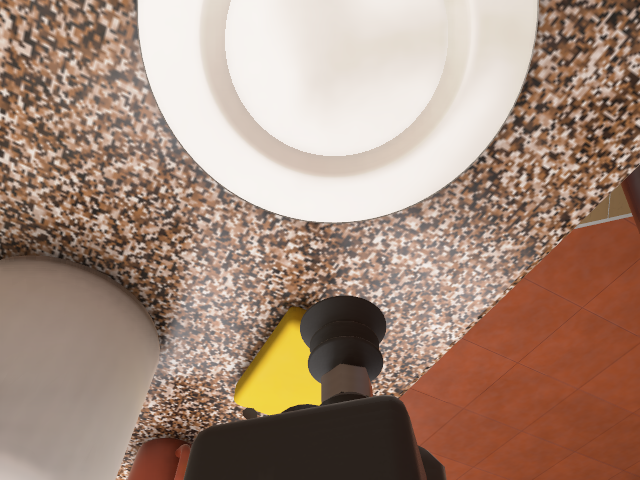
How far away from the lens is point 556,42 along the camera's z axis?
31.9cm

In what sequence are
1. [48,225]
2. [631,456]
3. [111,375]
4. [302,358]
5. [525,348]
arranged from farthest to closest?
[631,456], [525,348], [302,358], [48,225], [111,375]

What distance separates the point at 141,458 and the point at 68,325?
27.1 cm

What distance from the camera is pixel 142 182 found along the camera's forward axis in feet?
1.24

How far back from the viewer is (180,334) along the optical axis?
0.47 metres

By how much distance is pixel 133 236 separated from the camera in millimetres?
406

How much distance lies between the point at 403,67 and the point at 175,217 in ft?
0.73

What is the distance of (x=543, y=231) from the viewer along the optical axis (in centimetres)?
40.5

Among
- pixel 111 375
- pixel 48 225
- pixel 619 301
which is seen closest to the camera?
pixel 111 375

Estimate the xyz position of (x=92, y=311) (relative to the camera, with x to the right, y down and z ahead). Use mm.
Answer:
(-193, 61, 389)

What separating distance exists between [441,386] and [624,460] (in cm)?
112.8

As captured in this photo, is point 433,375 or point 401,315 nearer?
point 401,315

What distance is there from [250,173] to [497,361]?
1.76 metres

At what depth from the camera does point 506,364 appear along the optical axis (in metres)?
1.86

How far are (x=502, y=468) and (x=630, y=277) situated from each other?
1222 millimetres

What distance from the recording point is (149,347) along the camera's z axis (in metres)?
0.44

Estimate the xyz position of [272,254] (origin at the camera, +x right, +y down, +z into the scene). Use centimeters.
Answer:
(-4.3, 1.3, 41.8)

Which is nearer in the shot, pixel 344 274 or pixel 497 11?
pixel 497 11

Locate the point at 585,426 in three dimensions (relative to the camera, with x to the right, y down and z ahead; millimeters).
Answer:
(1209, 849, 2094)

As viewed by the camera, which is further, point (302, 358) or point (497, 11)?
point (302, 358)

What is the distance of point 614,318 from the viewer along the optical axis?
172.1 cm

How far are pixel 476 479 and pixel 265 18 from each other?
258.8 centimetres

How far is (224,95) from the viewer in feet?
1.07
